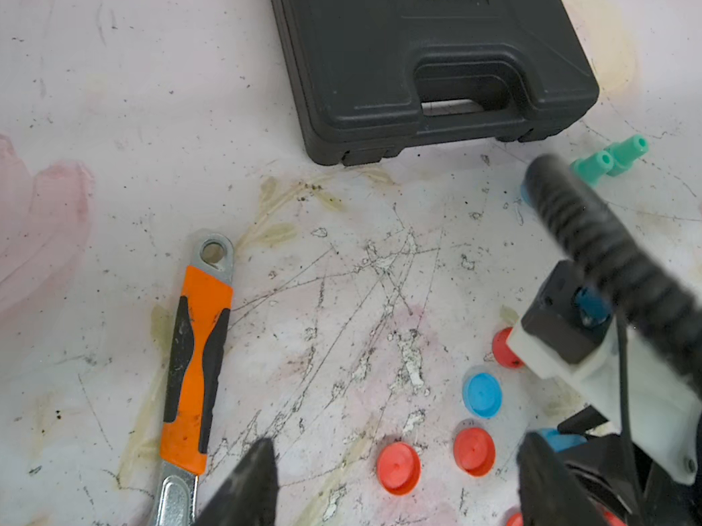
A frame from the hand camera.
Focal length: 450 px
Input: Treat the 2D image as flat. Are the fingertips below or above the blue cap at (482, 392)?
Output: below
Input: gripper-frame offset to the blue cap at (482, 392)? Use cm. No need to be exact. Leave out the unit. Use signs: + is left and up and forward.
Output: (-6, -16, 16)
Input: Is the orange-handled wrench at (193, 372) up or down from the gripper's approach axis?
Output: down
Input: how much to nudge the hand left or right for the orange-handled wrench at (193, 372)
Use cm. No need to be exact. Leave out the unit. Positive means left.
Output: 11
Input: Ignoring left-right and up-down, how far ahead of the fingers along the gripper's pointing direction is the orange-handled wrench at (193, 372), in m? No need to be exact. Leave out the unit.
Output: 0.12
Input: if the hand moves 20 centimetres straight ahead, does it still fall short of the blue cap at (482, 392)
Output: no
